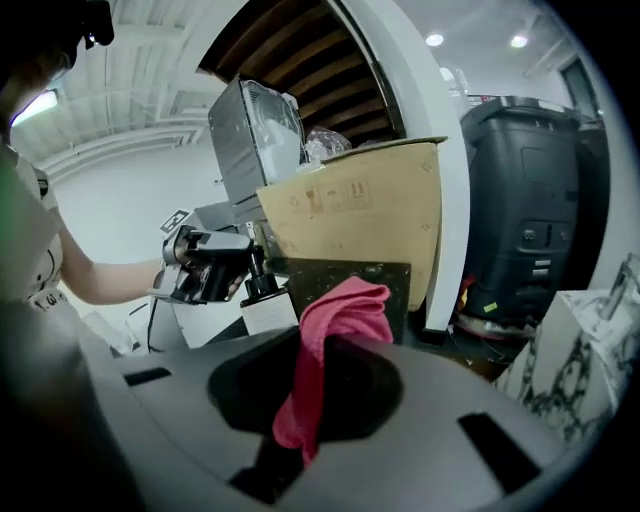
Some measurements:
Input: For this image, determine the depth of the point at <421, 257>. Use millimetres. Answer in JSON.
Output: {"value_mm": 312}
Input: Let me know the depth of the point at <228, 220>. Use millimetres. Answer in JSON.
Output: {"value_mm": 2162}
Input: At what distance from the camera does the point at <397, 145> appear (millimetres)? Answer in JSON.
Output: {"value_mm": 214}
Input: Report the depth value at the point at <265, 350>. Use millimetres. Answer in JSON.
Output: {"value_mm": 66}
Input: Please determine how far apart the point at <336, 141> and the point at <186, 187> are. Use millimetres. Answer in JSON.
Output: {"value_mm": 2484}
